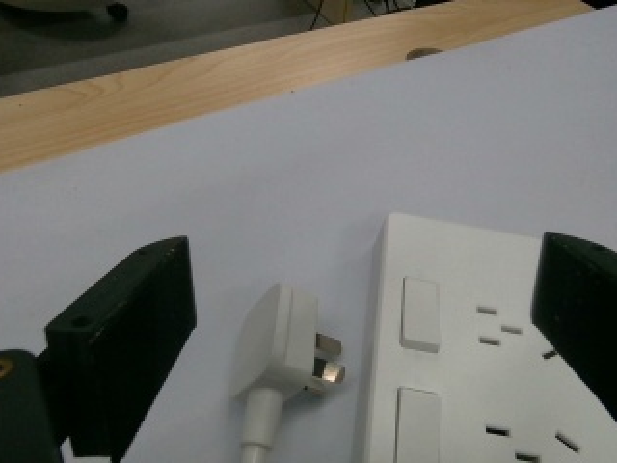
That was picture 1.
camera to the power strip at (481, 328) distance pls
0.16 meters.
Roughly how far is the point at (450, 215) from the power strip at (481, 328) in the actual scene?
0.08 meters.
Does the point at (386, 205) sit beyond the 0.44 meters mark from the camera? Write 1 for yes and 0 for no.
0
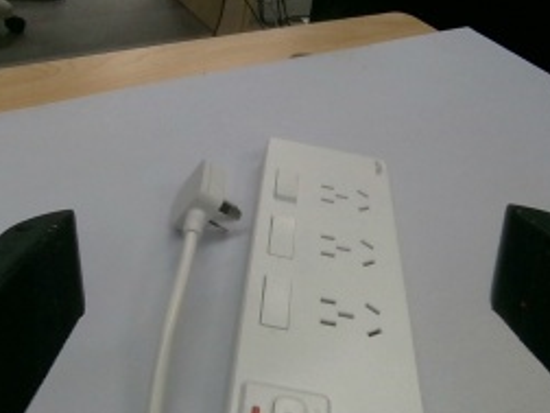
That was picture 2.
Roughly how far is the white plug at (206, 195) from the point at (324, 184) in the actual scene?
0.08 meters.
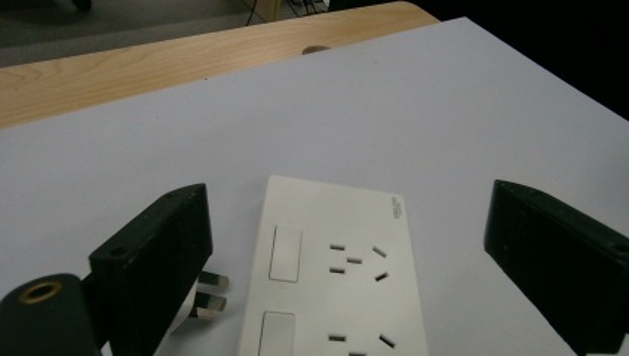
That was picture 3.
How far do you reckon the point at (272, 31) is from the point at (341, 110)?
0.17 meters.
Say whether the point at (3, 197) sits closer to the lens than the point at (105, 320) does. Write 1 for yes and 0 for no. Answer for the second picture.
0
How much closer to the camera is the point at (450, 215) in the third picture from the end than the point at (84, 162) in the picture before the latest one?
0.09 meters.
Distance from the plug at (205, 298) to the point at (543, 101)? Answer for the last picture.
0.40 meters.
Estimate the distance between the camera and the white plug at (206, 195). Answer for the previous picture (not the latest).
0.27 meters.
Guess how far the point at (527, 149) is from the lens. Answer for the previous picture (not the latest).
0.44 meters.
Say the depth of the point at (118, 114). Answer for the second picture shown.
0.36 meters.
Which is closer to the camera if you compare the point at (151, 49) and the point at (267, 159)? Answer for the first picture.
The point at (267, 159).
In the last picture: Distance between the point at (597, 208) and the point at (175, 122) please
0.35 meters.
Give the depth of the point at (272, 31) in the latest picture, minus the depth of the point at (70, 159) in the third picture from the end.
0.15 meters.
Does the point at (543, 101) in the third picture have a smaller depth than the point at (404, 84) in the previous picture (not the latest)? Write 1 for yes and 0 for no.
1
